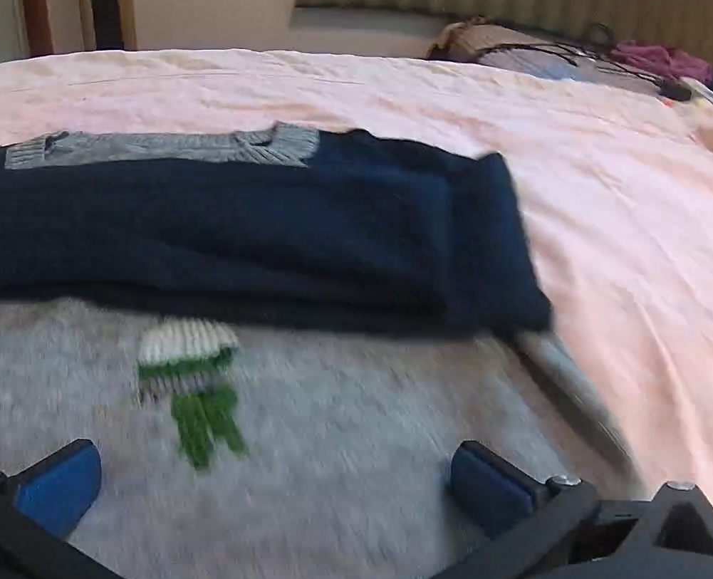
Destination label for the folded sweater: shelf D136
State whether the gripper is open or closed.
It is open.
Quick one: depth of the point at pixel [199, 402]? No need to be exact.
153mm.
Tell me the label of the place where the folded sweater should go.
Shelf D136
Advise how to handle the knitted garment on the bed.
Pinch the fabric gently and move it slowly so the knit doesn't snag or stretch and the folds stay in place.
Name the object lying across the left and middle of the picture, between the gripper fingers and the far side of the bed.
It is a knitted sweater in navy blue and grey, partly folded.
